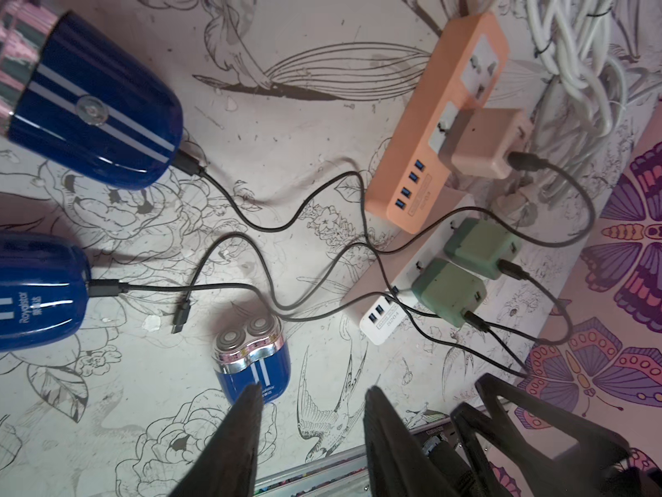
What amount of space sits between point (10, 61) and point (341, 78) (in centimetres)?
16.8

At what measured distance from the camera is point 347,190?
232 mm

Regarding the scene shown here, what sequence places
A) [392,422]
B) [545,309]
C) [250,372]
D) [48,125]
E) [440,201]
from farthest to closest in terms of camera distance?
[545,309] → [440,201] → [250,372] → [48,125] → [392,422]

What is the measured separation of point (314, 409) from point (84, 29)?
32.9 centimetres

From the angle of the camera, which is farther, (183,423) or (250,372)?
(183,423)

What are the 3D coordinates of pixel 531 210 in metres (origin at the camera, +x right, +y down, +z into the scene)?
(0.242, -0.043, 0.352)

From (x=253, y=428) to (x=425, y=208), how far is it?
20.3 cm

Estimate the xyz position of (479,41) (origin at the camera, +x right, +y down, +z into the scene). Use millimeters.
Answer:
(110, -144, 212)

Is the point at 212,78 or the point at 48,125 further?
the point at 212,78

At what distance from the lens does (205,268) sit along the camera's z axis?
191mm

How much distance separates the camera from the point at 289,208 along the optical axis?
20.9cm

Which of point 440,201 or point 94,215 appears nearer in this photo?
point 94,215

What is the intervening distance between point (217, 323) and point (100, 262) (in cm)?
8.5

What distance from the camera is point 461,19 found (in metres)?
0.218

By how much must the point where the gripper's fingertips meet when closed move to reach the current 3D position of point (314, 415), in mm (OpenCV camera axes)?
(-14, 123, 215)

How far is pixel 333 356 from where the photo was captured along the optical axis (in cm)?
29.3

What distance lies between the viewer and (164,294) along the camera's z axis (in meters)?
0.182

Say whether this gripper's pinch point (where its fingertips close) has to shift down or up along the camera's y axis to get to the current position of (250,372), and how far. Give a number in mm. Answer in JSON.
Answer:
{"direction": "down", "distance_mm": 35}

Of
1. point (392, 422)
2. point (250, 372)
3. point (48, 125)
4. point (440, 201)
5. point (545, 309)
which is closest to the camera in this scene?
point (392, 422)

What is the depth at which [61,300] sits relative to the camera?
0.130 metres

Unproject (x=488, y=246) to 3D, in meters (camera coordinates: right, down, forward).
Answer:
(0.135, -0.002, 0.249)

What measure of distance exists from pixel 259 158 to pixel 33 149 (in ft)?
0.357

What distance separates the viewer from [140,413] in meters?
0.203

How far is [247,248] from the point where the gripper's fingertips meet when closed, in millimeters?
130

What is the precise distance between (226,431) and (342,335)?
224 millimetres

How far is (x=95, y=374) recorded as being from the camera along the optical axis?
177 millimetres

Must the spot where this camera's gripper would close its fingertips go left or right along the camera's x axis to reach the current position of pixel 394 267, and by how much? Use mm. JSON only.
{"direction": "right", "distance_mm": 64}
